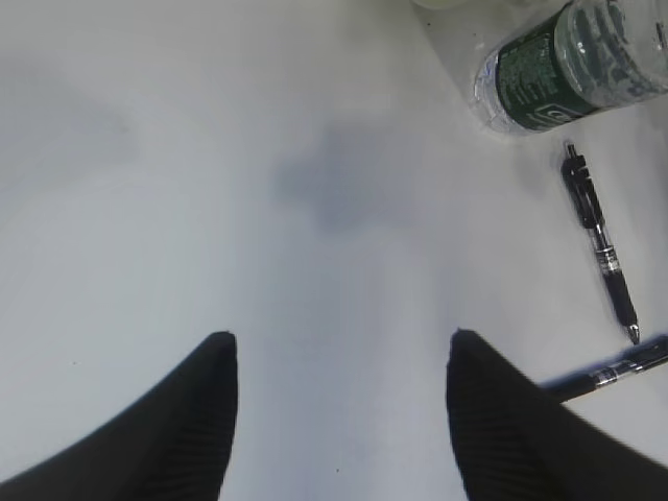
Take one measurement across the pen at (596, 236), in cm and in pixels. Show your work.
Real span: about 14.1 cm
Edges: (567, 149), (631, 341)
Span in pixels = sqrt((631 - 567)^2 + (341 - 149)^2) = 202 px
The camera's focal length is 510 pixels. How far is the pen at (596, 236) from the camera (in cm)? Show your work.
Distance from the camera = focal length * real span / span in pixels = 510 * 14.1 / 202 = 35.6 cm
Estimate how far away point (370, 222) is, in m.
0.310
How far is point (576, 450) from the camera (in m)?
0.073
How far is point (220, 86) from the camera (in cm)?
28.6
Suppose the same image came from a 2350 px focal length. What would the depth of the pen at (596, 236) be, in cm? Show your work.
Distance from the camera = focal length * real span / span in pixels = 2350 * 14.1 / 202 = 164.0 cm
